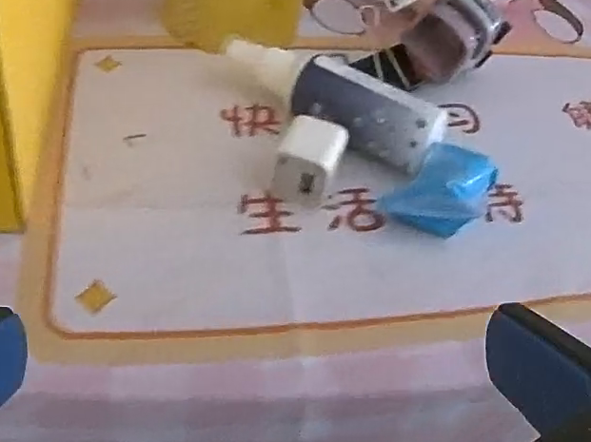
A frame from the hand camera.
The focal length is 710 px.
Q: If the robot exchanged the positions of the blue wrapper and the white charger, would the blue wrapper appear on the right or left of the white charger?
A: left
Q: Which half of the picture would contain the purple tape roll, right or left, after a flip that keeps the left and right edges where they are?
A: right
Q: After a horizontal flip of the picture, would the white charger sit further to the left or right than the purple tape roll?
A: right
